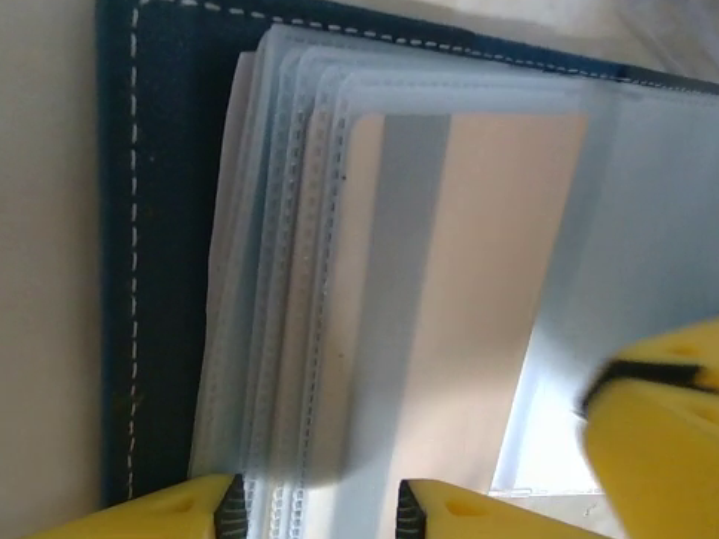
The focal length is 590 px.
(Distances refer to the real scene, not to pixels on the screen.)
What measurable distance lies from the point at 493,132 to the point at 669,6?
2.83 inches

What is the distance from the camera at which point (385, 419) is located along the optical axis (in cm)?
10.0

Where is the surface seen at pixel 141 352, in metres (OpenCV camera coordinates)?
(-0.029, 0.011, 0.077)

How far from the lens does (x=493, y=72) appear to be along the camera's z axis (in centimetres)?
9.7

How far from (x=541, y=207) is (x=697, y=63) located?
0.255 ft

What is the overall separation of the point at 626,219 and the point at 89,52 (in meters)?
0.118

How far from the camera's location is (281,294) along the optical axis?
80 mm

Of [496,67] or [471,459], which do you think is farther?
[471,459]

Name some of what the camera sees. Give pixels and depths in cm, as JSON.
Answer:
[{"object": "tan-orange credit card", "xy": [476, 302], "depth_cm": 10.7}]

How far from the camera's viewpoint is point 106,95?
0.212 feet

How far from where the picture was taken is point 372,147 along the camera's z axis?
7.9 centimetres

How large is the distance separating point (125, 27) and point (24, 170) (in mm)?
19

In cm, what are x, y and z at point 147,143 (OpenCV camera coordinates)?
(-2.5, -1.5, 6.8)

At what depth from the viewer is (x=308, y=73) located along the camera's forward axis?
0.071 meters

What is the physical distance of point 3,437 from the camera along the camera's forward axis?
70 millimetres

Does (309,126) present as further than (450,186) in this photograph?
No

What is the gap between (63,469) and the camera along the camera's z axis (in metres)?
0.077
